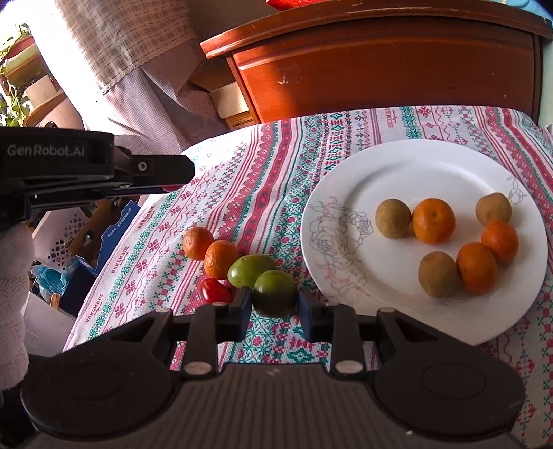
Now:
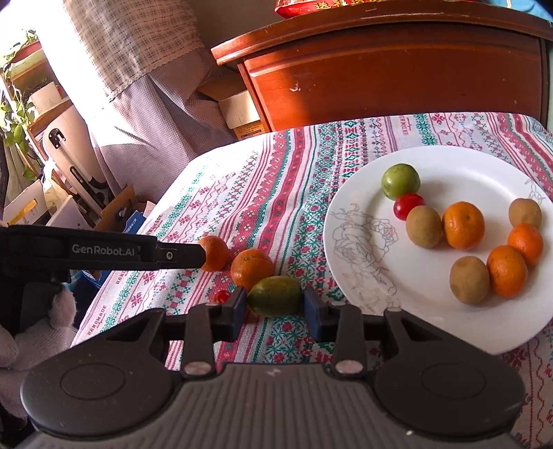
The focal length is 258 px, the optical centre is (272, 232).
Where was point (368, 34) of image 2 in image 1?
[355, 28]
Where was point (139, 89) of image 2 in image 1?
[132, 82]
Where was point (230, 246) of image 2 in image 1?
[216, 236]
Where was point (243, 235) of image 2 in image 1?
[229, 225]
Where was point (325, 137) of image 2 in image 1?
[311, 129]
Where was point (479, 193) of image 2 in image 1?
[459, 188]
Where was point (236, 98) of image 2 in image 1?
[227, 88]
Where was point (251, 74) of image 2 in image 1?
[240, 67]
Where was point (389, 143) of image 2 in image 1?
[373, 136]
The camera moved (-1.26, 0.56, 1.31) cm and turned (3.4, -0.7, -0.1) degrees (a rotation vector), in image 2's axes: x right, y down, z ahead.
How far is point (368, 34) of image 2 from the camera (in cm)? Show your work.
In image 1: (355, 28)
Lens distortion: too large to triangulate
Depth ≈ 22.1 cm
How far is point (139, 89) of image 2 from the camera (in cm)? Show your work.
In image 1: (132, 82)
Lens distortion: too large to triangulate
Depth ≈ 42.5 cm
